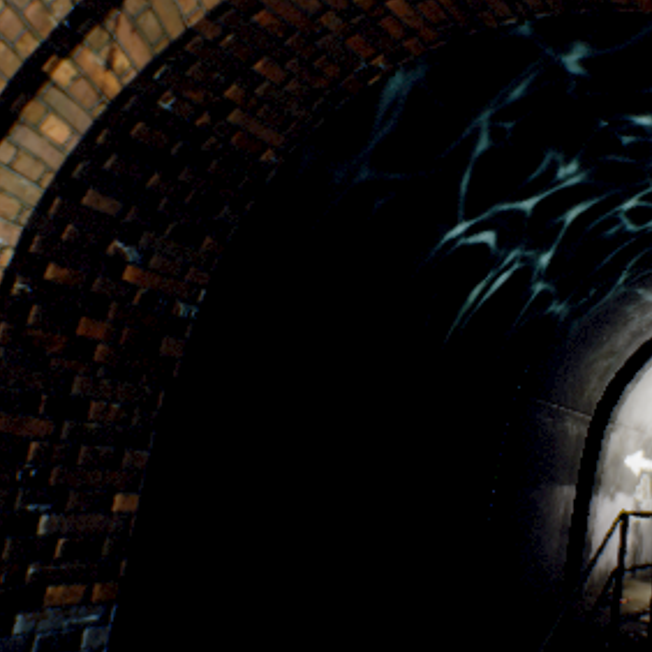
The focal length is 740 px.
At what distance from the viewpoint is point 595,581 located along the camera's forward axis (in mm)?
9770

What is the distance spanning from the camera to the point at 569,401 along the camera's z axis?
845 cm

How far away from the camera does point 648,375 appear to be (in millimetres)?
9736

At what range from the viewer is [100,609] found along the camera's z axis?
3407 millimetres

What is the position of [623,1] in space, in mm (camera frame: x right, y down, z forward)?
(1046, -1135, 2414)

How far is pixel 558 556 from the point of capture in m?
8.76

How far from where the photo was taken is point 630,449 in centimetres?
1044

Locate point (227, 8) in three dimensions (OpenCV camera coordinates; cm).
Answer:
(-32, -116, 277)

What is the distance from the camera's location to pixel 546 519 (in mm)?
8435

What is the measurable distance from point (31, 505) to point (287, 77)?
1.99 m

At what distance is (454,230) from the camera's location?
5489 millimetres

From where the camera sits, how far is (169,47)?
2.85 m

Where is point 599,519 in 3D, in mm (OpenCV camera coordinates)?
(3848, 2678, 9772)
